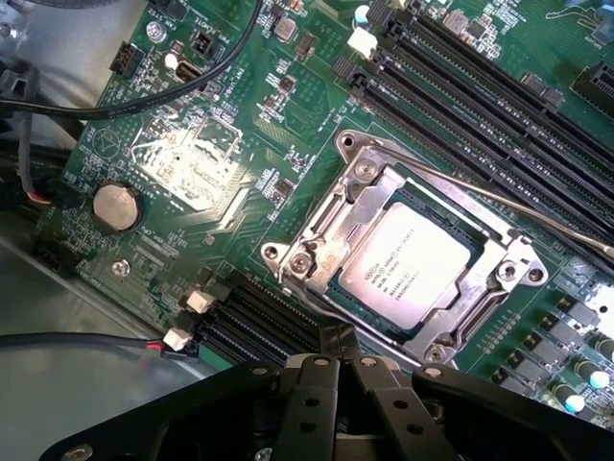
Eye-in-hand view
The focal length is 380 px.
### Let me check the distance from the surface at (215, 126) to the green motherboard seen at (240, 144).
Just about 1.3 centimeters.

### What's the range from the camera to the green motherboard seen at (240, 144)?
Around 15.4 centimeters.

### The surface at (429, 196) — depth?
The surface at (429, 196) sits about 14.7 centimeters away.

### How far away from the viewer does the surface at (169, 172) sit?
15.9 centimeters or so.

